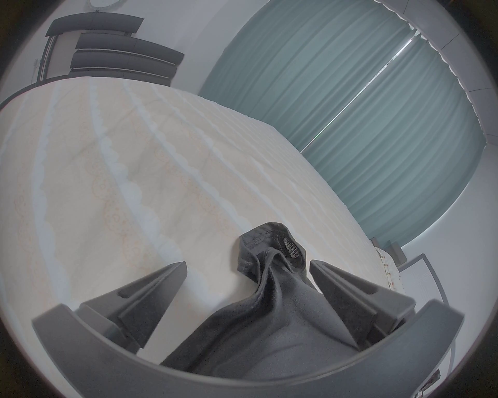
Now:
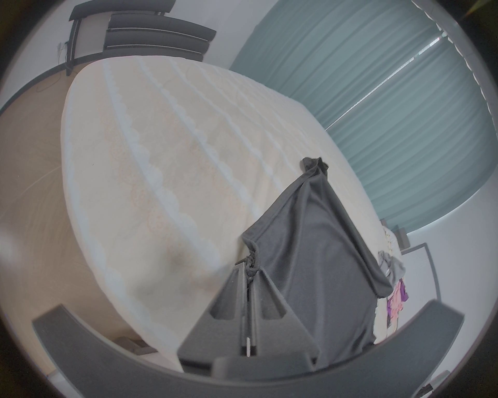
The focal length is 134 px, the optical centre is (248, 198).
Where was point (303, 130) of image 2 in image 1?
[264, 157]
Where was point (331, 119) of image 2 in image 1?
[306, 139]
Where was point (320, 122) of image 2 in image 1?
[294, 144]
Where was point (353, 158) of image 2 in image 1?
[334, 178]
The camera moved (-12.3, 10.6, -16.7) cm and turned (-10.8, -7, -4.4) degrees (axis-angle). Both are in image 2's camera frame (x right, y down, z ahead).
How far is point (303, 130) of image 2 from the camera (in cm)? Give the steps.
Match in image 1: (264, 157)
Lens distortion: too large to triangulate
Estimated depth ≈ 47.2 cm
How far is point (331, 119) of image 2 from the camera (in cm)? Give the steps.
Match in image 1: (306, 139)
Lens distortion: too large to triangulate
Estimated depth ≈ 117.5 cm
